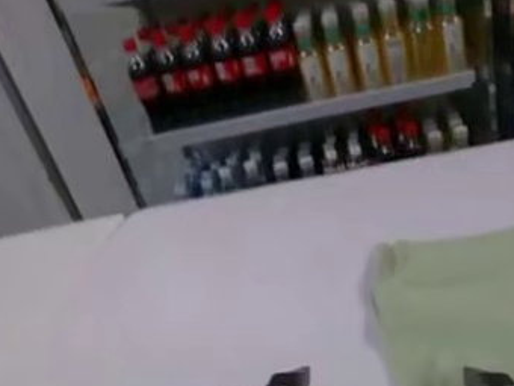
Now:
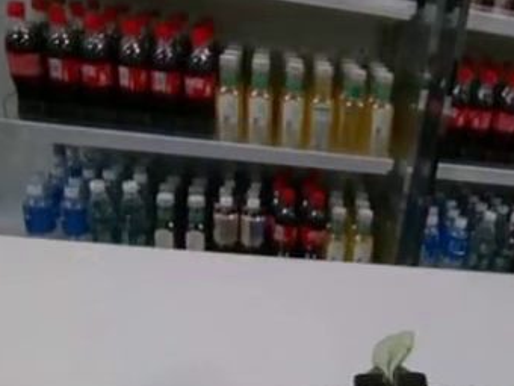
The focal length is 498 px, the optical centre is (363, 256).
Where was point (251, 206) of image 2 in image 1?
[353, 153]
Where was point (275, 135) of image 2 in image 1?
[358, 81]
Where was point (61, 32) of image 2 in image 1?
[165, 51]
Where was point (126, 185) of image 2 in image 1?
[246, 165]
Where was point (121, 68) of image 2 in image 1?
[217, 65]
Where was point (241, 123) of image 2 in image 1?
[326, 80]
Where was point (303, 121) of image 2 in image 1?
[380, 61]
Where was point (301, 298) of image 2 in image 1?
[401, 190]
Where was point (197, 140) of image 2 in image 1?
[293, 107]
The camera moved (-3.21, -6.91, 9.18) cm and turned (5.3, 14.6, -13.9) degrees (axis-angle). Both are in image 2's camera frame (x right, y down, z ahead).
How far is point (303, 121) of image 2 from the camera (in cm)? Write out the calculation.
Match in image 1: (380, 61)
Lens distortion: small
Without the rotation = (380, 61) rotated by (-5.3, -14.6, 13.9) degrees = (295, 104)
Shift in y = 104 - 121 = -17 px
Pixels from centre = 104 - 256 = -152 px
Depth = (focal length × move down - pixels from centre × move ahead) / shift = (498 × (-6.91) - (-152) × 9.18) / (-17) = (-3441.18 - (-1395.36)) / (-17) = -2045.82 / (-17) = 120.3 cm
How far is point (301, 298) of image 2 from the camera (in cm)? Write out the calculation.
Match in image 1: (401, 190)
Lens distortion: small
Without the rotation = (401, 190) rotated by (-5.3, -14.6, 13.9) degrees = (284, 231)
Shift in y = 231 - 298 = -67 px
Pixels from centre = 231 - 256 = -25 px
Depth = (focal length × move down - pixels from centre × move ahead) / shift = (498 × (-6.91) - (-25) × 9.18) / (-67) = (-3441.18 - (-229.5)) / (-67) = -3211.68 / (-67) = 47.9 cm
